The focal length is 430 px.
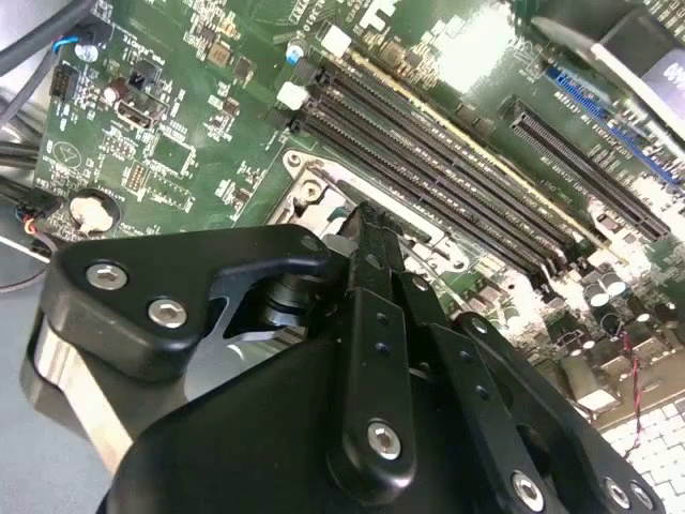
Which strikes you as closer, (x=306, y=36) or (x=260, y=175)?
(x=306, y=36)

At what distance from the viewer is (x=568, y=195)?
18.2cm

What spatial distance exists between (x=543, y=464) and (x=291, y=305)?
0.066 m

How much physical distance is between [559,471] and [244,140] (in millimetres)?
155

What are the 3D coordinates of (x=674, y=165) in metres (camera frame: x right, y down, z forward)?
(0.134, -0.036, 0.168)

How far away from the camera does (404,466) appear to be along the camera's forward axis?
0.061 m

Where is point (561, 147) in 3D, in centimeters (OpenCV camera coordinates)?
(8.3, -4.1, 15.8)

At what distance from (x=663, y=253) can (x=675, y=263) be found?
0.011 m

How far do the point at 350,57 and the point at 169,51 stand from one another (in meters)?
0.068

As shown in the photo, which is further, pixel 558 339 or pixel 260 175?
pixel 558 339

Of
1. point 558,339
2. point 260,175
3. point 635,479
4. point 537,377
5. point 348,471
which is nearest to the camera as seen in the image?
point 348,471

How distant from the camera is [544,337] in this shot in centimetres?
23.6

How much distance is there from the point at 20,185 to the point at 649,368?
341mm

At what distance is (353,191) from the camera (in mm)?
186

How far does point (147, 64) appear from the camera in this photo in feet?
0.527

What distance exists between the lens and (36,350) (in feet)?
0.240

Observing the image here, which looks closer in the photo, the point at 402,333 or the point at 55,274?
the point at 55,274

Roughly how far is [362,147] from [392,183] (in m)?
0.020

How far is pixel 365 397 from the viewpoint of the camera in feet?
0.226

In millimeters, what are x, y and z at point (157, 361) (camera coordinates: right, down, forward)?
(-29, 17, 66)

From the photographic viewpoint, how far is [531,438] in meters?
0.092

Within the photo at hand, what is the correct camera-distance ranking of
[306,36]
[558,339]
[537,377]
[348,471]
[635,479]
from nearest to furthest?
[348,471] → [635,479] → [537,377] → [306,36] → [558,339]

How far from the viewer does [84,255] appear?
0.071 metres
